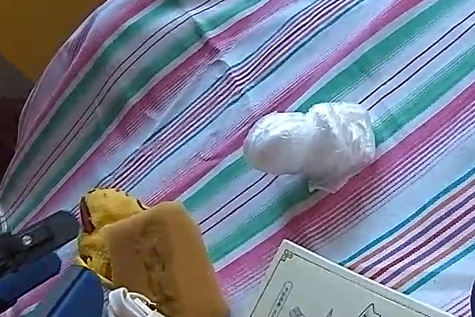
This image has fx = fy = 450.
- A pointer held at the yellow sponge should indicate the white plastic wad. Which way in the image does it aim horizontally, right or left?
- Right
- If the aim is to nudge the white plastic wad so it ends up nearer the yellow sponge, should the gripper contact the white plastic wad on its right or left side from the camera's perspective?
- Right
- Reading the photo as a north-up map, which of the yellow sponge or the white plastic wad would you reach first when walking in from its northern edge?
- The white plastic wad
